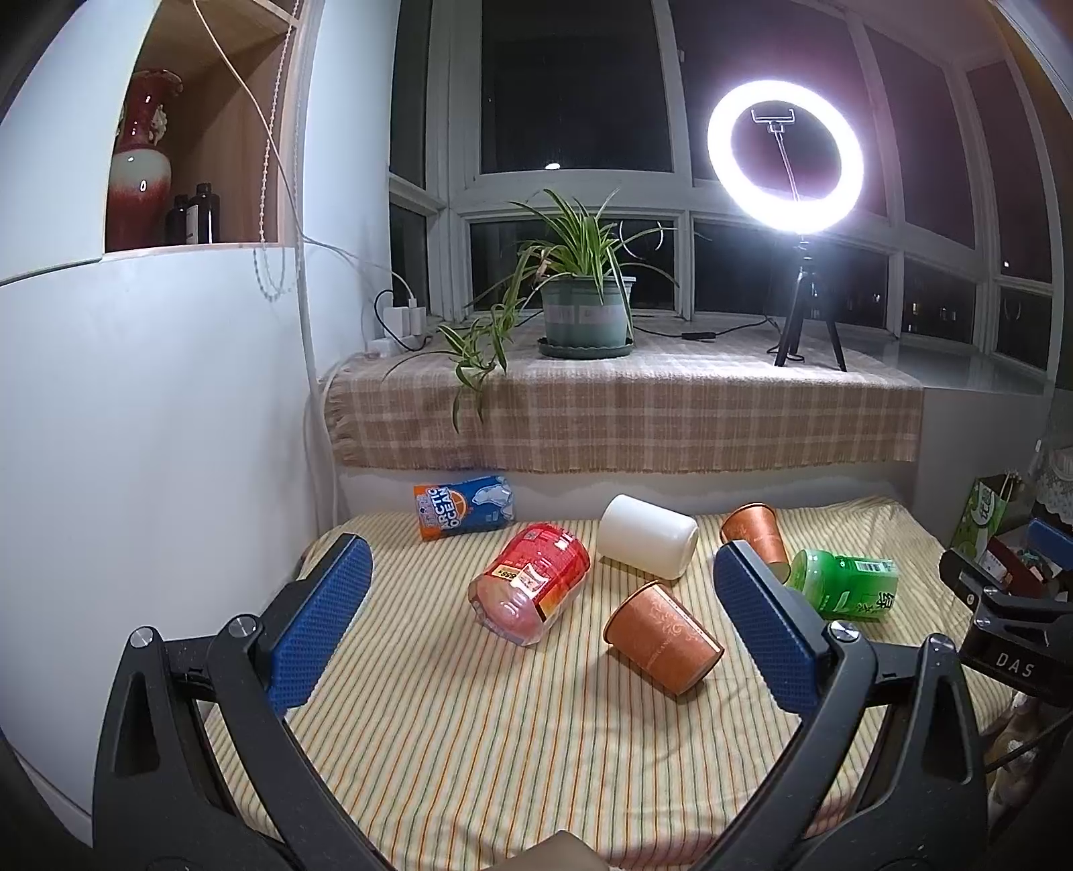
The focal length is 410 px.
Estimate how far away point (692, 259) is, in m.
1.083
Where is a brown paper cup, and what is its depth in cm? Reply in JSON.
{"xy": [661, 636], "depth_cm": 26.8}
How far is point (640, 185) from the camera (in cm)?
100.9
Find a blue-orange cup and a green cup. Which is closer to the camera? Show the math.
Blue-orange cup: at (463, 505), depth ≈ 48.1 cm
Green cup: at (845, 583), depth ≈ 28.6 cm
Comparison: 28.6 < 48.1
Closer: green cup
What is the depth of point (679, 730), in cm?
23.0
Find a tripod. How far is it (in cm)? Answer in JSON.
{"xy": [787, 336], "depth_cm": 50.7}
